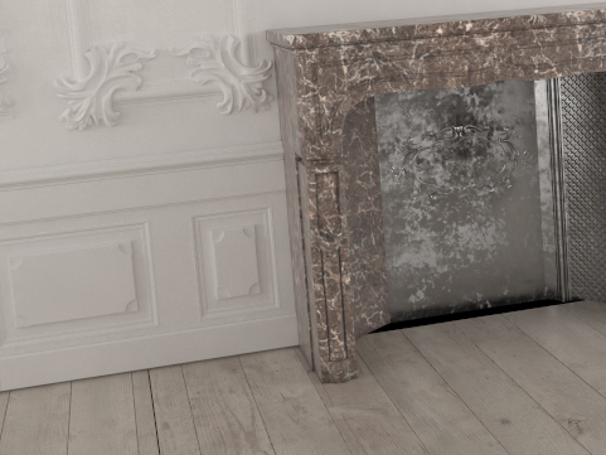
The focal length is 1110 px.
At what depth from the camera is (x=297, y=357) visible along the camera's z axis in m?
4.33

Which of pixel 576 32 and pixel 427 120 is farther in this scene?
pixel 427 120

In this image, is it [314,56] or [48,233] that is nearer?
[314,56]

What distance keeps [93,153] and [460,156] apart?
4.79 feet

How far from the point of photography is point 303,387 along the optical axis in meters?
4.02

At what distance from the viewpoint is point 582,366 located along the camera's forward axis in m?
3.95

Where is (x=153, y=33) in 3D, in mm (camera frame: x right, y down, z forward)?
(-552, -715, 4113)

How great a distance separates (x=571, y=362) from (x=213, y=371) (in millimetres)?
1320

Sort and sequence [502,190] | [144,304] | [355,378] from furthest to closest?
[502,190] > [144,304] > [355,378]

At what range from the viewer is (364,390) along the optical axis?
394 cm

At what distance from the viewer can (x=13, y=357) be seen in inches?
167

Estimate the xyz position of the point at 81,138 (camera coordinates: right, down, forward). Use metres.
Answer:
(-0.81, -0.33, 4.15)

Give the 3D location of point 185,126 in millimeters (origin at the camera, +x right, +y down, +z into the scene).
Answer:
(-437, -379, 4206)

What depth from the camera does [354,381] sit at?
13.2ft

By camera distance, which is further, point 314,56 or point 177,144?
point 177,144

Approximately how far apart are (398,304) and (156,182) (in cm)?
113

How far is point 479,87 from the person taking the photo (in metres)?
4.49

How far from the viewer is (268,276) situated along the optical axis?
4385 mm

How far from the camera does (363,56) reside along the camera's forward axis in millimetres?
3793

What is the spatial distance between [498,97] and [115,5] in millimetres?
1576

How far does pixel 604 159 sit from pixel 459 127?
605 mm

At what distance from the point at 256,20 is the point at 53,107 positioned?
801mm

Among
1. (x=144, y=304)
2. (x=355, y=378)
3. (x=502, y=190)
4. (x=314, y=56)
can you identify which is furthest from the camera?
(x=502, y=190)
